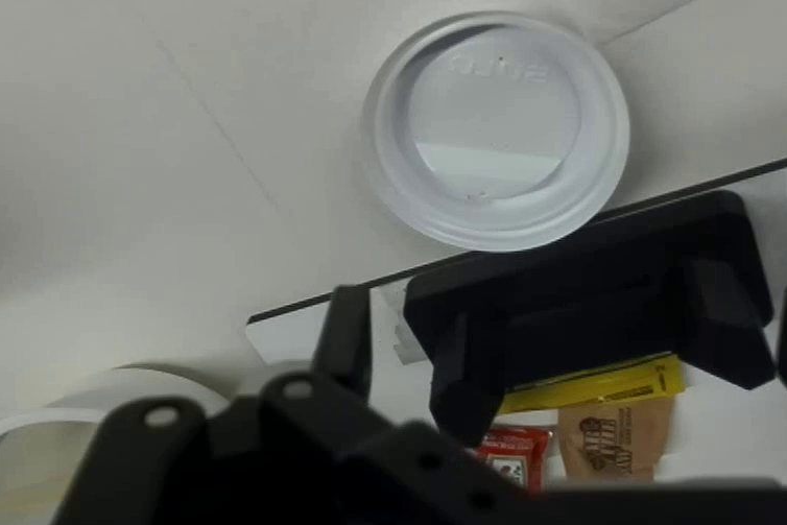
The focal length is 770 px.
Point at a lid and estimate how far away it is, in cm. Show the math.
Location: (494, 130)
Edge pixels: (364, 132), (629, 132)
Size in pixels = 629 − 364 = 265 px
Physical size ≈ 9.1 cm
Distance = focal length × physical size ÷ size in pixels = 770 × 9.1 ÷ 265 = 26.4 cm
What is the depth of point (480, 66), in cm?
26.1
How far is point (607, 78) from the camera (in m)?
0.246
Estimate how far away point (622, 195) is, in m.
0.288
